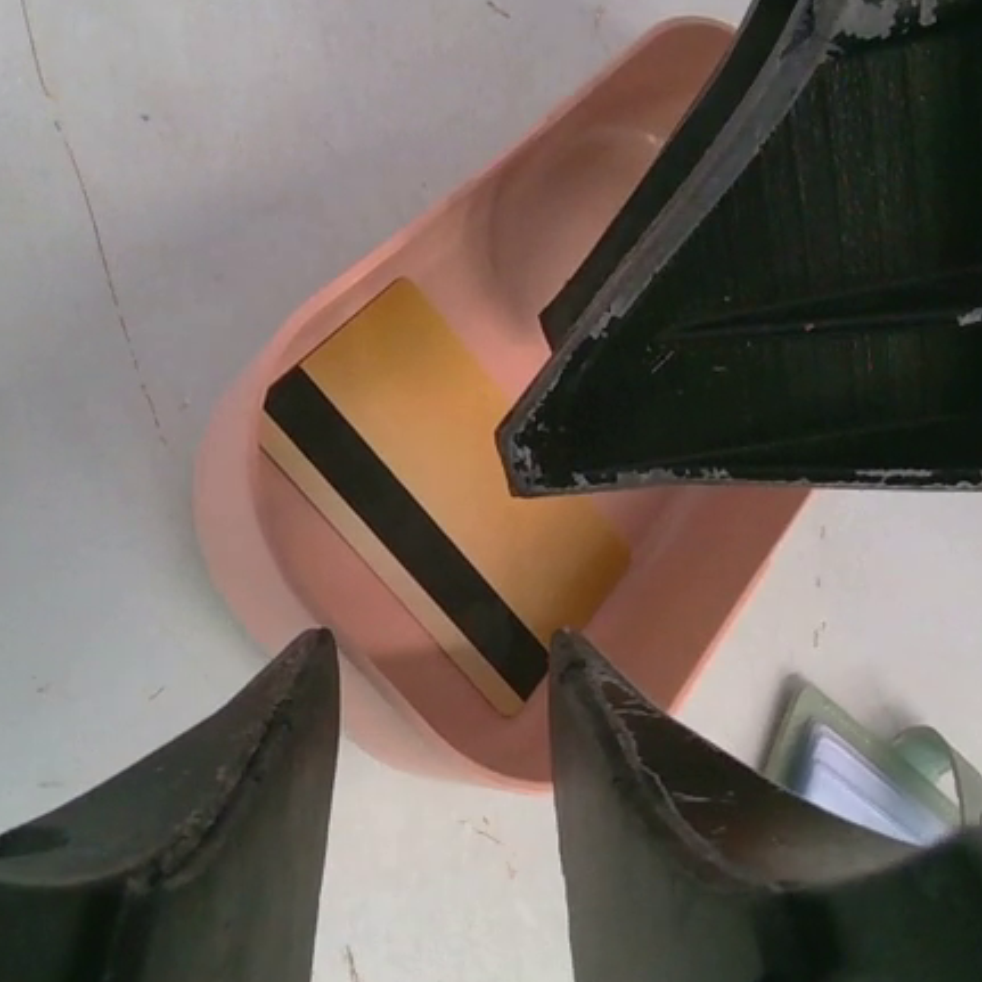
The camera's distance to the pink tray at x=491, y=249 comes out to 0.23 metres.
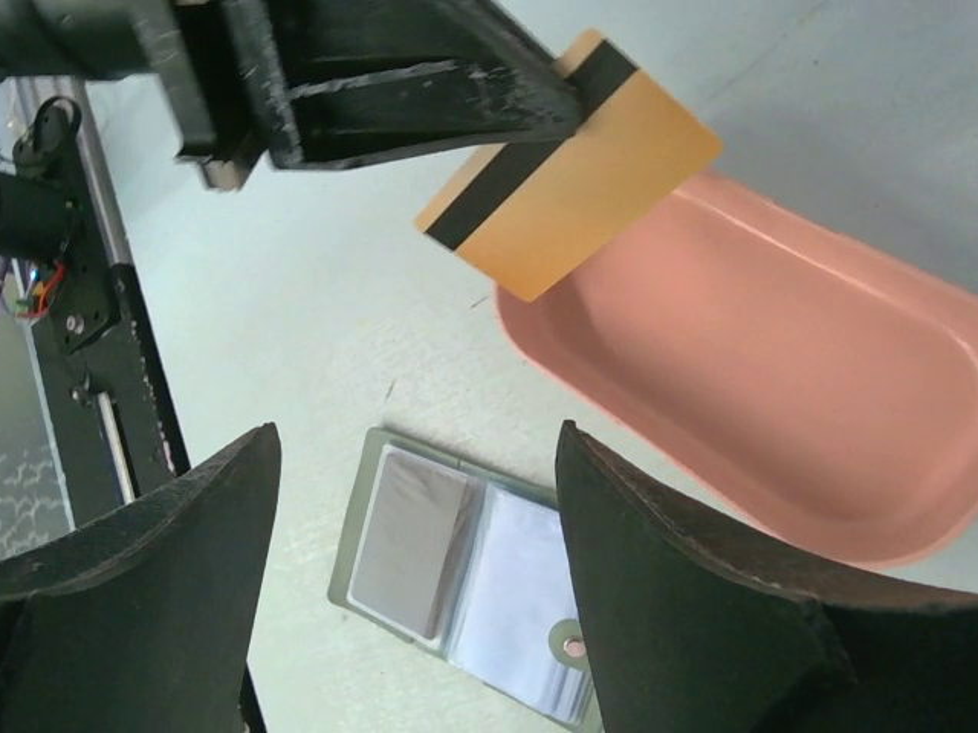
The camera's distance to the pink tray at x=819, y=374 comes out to 0.26 metres.
